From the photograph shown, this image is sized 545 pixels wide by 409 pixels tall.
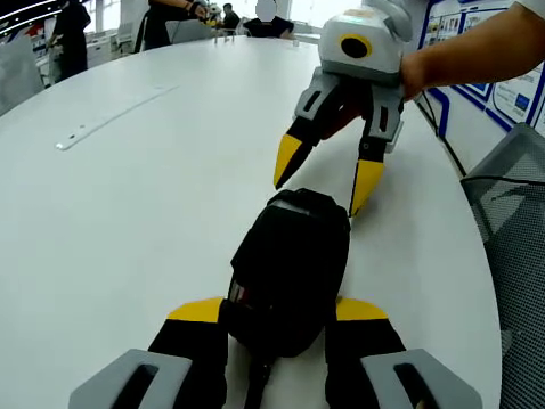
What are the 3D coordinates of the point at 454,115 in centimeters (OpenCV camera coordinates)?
(215.3, -102.6, 210.7)

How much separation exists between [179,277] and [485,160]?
1.456 feet

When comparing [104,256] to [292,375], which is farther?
[104,256]

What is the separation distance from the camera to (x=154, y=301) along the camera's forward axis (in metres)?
0.14

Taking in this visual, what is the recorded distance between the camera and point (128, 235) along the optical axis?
0.591ft

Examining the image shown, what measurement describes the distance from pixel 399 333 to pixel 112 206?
0.894 feet

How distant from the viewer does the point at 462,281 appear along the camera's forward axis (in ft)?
0.57

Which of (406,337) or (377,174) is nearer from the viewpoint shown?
(406,337)

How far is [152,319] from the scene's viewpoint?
0.14 metres

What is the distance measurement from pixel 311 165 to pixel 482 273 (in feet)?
0.80

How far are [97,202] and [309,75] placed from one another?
2.153 ft

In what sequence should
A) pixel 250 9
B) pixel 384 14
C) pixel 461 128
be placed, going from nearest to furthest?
pixel 384 14, pixel 461 128, pixel 250 9

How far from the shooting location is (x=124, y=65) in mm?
661

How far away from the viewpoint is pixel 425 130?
44.9cm

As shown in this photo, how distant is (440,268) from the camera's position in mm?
185

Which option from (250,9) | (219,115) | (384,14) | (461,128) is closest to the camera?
(384,14)

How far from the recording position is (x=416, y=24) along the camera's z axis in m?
3.40

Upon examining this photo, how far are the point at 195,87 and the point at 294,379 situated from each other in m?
0.54

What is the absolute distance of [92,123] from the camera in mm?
319

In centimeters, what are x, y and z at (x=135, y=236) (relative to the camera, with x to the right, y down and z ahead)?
(-11.8, 2.9, 18.1)

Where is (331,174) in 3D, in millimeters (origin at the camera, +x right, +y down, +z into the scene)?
(69, -35, 275)

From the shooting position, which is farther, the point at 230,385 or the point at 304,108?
the point at 304,108

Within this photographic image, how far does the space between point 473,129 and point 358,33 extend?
2.60m
